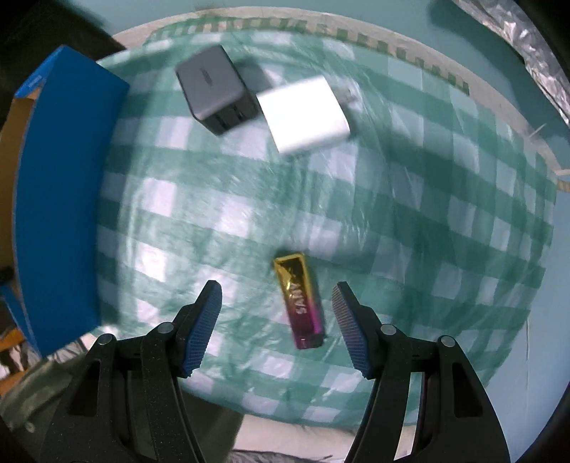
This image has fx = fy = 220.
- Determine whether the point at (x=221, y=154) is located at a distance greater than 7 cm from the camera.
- Yes
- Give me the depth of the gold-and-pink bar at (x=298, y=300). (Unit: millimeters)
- Roughly 150 mm
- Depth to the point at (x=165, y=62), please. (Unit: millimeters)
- Roughly 155 mm
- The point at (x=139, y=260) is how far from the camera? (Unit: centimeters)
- Roughly 17.4 cm
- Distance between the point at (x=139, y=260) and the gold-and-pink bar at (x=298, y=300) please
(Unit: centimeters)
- Roughly 14.6 cm
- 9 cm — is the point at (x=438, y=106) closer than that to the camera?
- No
